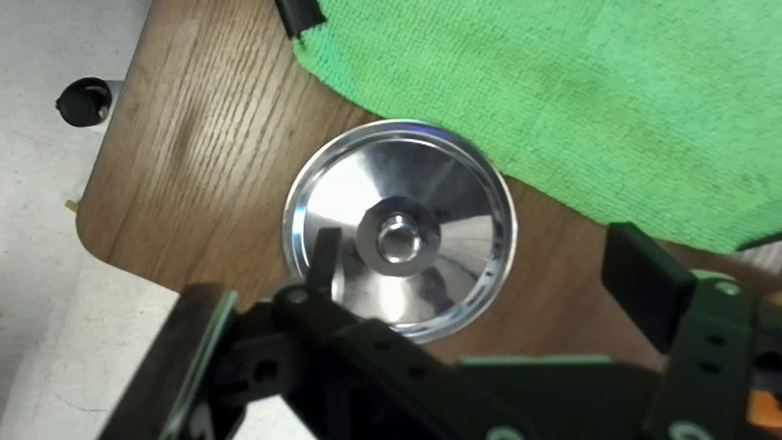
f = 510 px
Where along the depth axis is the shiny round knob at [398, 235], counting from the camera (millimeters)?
212 mm
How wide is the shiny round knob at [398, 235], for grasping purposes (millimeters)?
18 mm
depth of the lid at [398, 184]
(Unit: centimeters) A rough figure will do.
21 cm
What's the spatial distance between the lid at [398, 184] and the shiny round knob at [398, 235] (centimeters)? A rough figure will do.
2 cm
